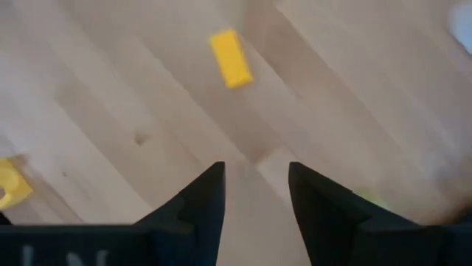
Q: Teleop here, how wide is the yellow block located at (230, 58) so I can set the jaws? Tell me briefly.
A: Around 3.2 centimeters across.
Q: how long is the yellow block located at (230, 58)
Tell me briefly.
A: Best guess, 6.5 centimeters.
